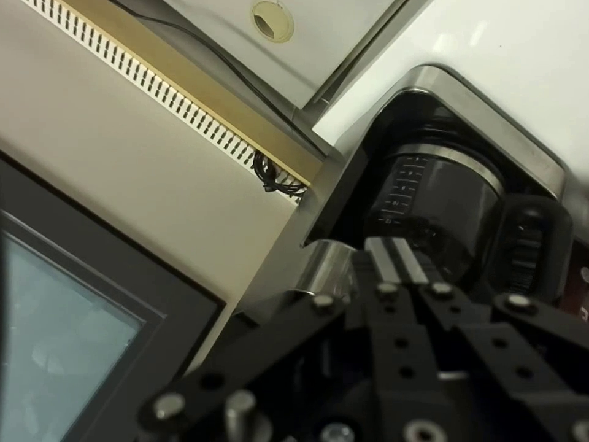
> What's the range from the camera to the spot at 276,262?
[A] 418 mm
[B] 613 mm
A
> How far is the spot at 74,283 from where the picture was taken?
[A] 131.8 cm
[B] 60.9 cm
B
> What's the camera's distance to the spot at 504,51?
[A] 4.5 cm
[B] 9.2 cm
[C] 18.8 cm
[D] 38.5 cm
D
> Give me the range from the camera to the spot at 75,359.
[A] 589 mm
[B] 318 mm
A
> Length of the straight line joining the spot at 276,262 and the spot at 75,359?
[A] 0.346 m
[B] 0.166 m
A
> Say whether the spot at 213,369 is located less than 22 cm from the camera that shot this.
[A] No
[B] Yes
B
